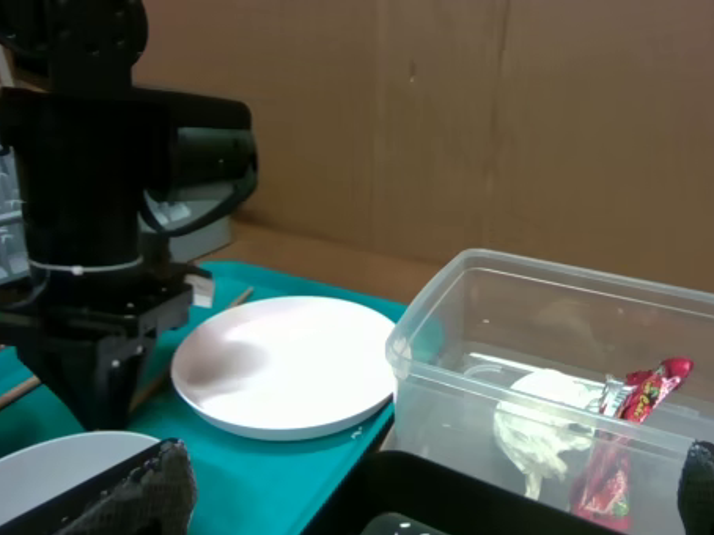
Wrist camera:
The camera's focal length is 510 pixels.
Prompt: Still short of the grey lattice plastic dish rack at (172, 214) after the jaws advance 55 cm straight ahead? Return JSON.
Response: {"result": false}

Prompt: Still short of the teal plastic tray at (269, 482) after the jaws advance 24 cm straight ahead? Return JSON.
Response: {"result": false}

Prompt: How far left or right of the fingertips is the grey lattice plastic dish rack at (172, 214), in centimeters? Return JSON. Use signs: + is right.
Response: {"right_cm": -16.4}

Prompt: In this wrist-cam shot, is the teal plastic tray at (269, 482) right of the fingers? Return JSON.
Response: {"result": false}

